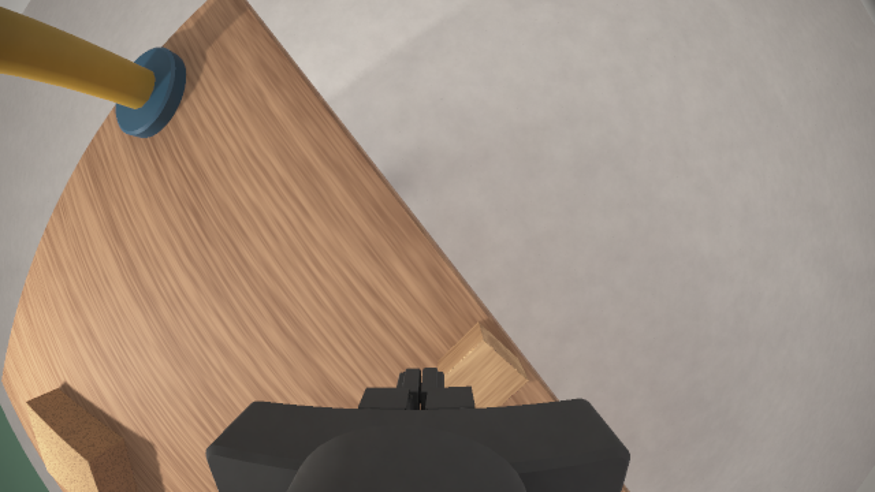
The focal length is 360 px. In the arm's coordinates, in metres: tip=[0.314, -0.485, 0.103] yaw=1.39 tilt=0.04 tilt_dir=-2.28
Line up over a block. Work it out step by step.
Block: pixel (483, 368)
Going straight down, the gripper lands at: (431, 332)
Offset right in the picture: about 0.034 m
Offset up in the picture: about -0.011 m
Picture right, in the arm's axes = (cos(yaw), sin(yaw)) = (cos(1.39), sin(1.39)) = (0.180, 0.984)
Picture up, in the arm's axes = (-sin(yaw), cos(yaw)) = (-0.984, 0.180)
Move = offset right * picture right + offset up * picture up = 0.034 * (0.180, 0.984) + (-0.011) * (-0.984, 0.180) = (0.017, 0.031) m
New position = tip + move = (0.314, -0.485) + (0.017, 0.031) = (0.331, -0.454) m
Distance to move = sqrt(0.017^2 + 0.031^2) = 0.035 m
Lined up before moving (within 0.02 m)? 0.035 >= 0.02, so no
